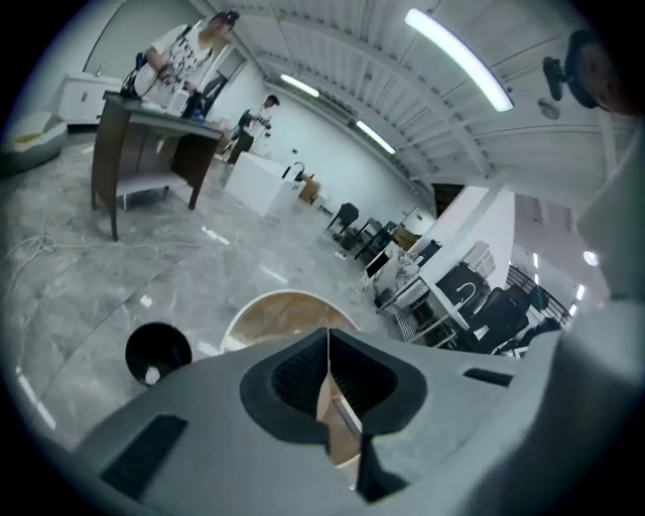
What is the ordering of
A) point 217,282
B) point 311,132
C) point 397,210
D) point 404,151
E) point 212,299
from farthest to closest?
1. point 397,210
2. point 311,132
3. point 404,151
4. point 217,282
5. point 212,299

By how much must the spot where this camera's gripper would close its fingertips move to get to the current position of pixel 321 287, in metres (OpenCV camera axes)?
(-0.033, 0.271, 1.431)

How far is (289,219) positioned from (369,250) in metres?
1.744

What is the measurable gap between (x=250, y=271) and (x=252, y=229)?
61.7 centimetres

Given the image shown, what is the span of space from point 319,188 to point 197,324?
15.431 ft

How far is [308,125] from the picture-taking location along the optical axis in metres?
3.740

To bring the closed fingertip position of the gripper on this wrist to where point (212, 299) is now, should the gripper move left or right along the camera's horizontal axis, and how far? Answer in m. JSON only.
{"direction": "left", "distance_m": 0.639}

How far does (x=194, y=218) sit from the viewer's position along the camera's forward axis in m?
1.038

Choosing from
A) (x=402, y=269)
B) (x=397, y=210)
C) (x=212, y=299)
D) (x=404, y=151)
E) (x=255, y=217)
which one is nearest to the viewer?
(x=212, y=299)

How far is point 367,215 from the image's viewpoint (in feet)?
15.983

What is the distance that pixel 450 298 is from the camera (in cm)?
155.2

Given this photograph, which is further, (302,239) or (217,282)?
(302,239)

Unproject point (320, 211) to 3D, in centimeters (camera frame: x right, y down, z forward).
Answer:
(-10.7, -139.3, 457.4)

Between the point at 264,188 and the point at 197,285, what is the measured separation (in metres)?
1.406

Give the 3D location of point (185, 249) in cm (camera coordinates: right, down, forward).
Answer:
(-92.1, -4.5, 80.7)

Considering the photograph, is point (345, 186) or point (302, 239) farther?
point (345, 186)

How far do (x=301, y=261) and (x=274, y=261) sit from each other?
0.371 meters

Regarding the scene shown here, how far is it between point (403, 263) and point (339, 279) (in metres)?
0.916

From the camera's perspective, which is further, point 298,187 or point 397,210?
point 397,210

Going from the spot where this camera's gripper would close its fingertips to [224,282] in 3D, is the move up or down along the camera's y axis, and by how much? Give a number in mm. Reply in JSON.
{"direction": "down", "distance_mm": 115}

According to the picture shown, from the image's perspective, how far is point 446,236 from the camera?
2376 mm

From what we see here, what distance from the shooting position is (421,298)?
1975mm

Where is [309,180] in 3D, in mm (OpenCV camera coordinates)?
(-411, -2131, 4027)

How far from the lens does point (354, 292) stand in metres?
1.913

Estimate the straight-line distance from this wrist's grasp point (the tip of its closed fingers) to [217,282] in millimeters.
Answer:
989

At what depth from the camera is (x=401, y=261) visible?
193.1cm

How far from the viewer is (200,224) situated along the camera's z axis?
1040mm
